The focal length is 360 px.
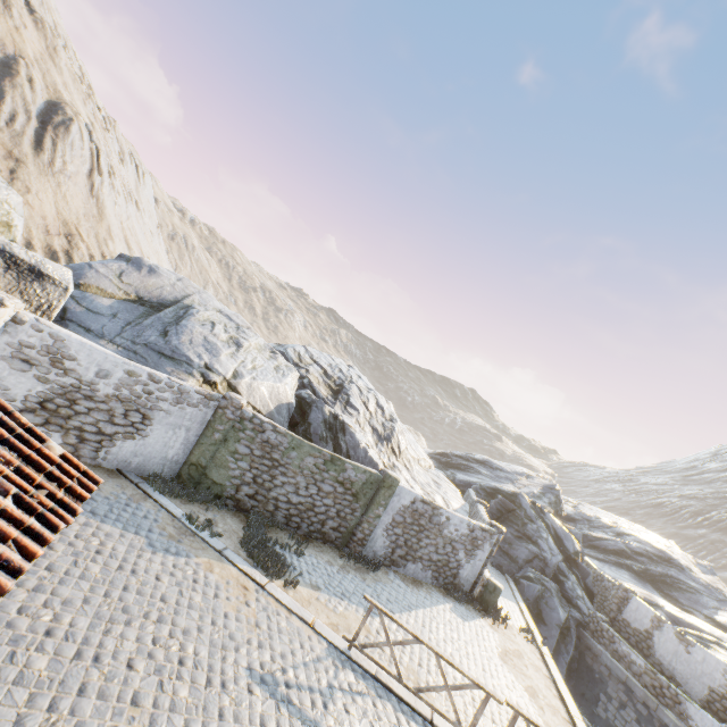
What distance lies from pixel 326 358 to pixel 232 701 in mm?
20809

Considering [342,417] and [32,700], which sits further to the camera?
[342,417]

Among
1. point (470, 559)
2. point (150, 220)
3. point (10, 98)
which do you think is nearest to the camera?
point (470, 559)

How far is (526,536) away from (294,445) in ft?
60.0

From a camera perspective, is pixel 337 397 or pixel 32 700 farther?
pixel 337 397

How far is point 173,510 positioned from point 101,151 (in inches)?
1505

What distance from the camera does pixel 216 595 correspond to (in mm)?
7824

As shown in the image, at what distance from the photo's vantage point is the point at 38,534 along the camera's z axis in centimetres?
284

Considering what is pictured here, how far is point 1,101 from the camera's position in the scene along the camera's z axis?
2497 cm

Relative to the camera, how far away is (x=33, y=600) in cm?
568

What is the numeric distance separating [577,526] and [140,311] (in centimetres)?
3571

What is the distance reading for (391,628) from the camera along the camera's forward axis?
10.2 metres

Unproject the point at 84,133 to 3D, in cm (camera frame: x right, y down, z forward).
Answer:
(-2378, -1962, 3100)

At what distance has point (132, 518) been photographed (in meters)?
8.72

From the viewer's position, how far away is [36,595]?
18.9 ft

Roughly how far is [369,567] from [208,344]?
10.00m

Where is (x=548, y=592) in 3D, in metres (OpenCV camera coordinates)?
(10.31, 12.79, 20.31)

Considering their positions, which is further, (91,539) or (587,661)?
(587,661)

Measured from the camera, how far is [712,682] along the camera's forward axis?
15.4m

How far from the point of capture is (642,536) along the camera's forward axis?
1222 inches

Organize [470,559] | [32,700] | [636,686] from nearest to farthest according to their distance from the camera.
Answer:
[32,700]
[470,559]
[636,686]

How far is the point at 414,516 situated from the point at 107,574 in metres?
10.0

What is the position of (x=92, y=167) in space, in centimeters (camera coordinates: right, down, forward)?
(-2298, -1662, 3083)
